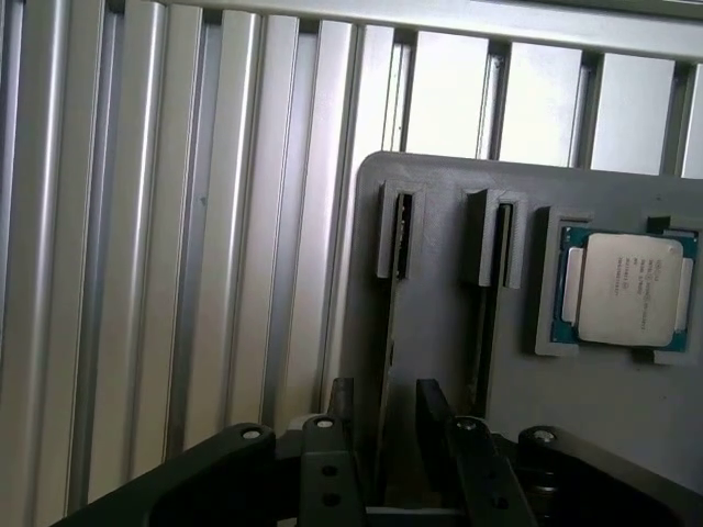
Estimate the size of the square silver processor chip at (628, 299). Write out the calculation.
Real size ~ 4.2 cm
Edges: (624, 345), (635, 235)
Size in the image = sqrt((635 - 624)**2 + (345 - 235)**2) = 111 px
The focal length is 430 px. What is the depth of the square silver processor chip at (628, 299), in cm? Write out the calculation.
Distance = focal length * real size / size in the image = 430 * 4.2 / 111 = 16.3 cm
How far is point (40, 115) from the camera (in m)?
0.178
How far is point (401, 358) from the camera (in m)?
0.177
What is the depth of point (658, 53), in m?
0.180
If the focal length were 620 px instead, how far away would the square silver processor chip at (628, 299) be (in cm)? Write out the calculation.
Distance = focal length * real size / size in the image = 620 * 4.2 / 111 = 23.5 cm
